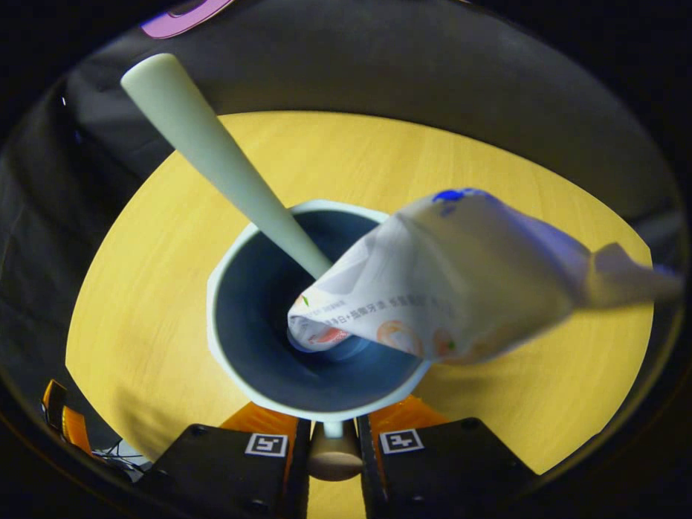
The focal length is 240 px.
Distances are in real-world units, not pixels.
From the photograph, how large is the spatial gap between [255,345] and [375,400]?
0.05 metres

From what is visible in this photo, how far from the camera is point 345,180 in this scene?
0.926 ft

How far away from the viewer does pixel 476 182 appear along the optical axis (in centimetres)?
26.9

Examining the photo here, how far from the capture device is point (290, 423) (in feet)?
0.24

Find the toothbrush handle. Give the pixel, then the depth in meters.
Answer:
[210,154], 0.043 meters

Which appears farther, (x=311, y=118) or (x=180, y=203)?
(x=311, y=118)

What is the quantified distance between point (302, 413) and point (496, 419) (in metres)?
0.24

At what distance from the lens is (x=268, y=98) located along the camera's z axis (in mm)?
331

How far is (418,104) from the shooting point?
0.906 feet

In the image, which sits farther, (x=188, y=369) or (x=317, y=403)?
(x=188, y=369)

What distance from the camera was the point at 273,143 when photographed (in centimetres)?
33.2

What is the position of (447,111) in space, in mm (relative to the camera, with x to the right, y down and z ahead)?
(156, -254, 270)

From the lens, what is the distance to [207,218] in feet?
0.90

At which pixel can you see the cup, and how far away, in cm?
(226, 321), 7.5 cm

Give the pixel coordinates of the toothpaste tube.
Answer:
(464, 276)

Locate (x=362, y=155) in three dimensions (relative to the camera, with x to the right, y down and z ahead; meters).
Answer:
(0.024, -0.164, 0.302)

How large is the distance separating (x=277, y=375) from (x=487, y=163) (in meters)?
0.38

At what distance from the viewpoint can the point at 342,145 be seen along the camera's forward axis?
0.31m

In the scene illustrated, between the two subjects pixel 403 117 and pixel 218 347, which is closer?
pixel 218 347

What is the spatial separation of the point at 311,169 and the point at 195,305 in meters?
0.24
